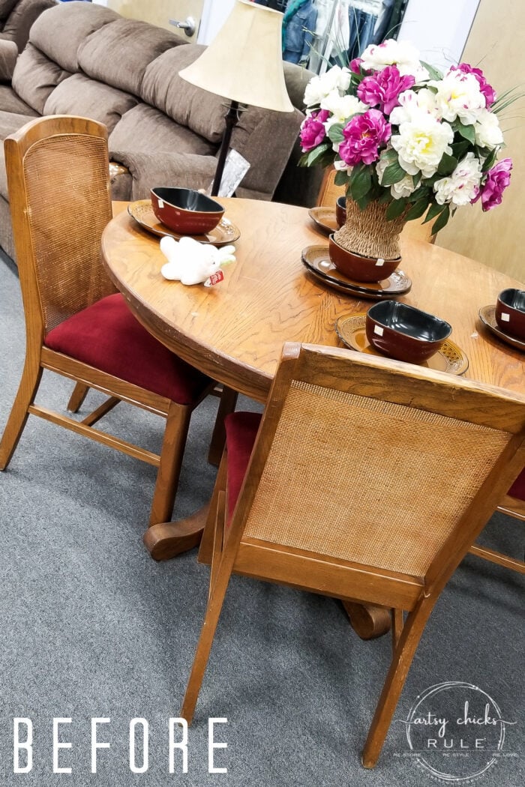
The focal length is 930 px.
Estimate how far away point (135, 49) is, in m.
4.217
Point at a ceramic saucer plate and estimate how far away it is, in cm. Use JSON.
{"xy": [362, 344], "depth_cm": 193.9}
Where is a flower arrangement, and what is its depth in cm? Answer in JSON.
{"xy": [407, 134], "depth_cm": 195.5}
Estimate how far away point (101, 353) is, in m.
2.272
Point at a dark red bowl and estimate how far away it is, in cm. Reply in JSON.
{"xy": [404, 331], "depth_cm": 199.2}
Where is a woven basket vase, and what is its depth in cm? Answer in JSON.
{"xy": [370, 231], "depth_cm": 220.2}
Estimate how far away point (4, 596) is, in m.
2.143
